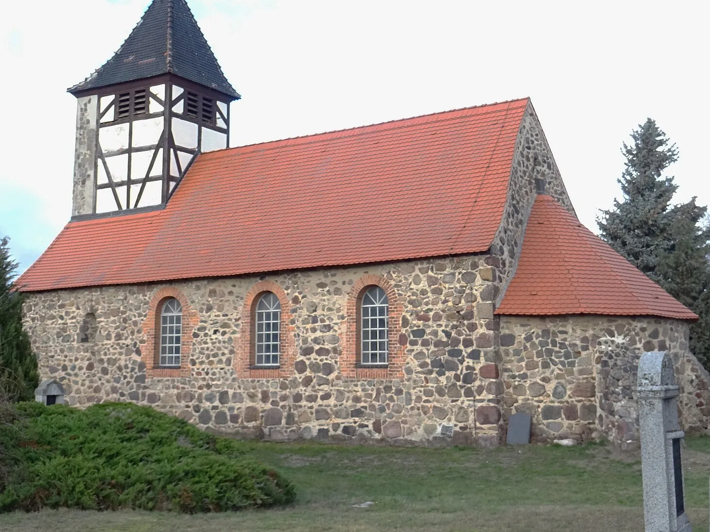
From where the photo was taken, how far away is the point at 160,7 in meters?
24.9

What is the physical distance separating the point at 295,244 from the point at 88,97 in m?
9.52

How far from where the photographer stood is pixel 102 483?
1023 centimetres

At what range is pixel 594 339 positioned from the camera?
608 inches

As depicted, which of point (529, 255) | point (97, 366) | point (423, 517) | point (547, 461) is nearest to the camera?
point (423, 517)

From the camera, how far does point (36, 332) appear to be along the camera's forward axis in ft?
71.5

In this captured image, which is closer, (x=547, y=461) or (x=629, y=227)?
(x=547, y=461)

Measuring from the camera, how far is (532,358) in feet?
51.6

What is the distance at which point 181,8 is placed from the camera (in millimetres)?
25028

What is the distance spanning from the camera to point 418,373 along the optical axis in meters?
16.3

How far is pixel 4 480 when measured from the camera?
1039cm

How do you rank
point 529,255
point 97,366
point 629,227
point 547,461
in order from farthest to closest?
point 629,227 → point 97,366 → point 529,255 → point 547,461

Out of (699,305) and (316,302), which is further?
(699,305)

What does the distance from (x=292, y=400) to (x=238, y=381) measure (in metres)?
1.45

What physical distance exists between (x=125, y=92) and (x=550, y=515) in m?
18.0

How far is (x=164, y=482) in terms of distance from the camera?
10134mm

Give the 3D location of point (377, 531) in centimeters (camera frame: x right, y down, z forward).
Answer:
(23, 267, 872)

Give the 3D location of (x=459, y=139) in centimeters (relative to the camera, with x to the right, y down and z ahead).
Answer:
(229, -279, 1880)

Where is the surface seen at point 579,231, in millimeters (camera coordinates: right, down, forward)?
(4643, -721, 17660)

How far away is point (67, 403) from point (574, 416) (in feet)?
40.6

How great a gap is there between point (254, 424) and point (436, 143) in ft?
23.9

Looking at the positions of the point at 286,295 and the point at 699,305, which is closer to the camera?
the point at 286,295

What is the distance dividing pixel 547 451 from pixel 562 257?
381 centimetres
